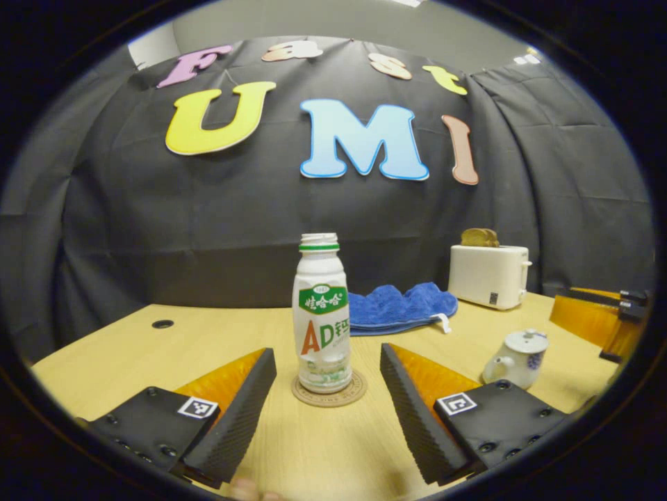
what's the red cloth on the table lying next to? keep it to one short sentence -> the cloth on the table is actually blue, not red.
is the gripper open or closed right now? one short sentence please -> the gripper is open.
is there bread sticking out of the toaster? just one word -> yes
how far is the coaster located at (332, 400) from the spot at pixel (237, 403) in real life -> Just about 179 mm.
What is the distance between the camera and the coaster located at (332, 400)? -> Its depth is about 201 mm.
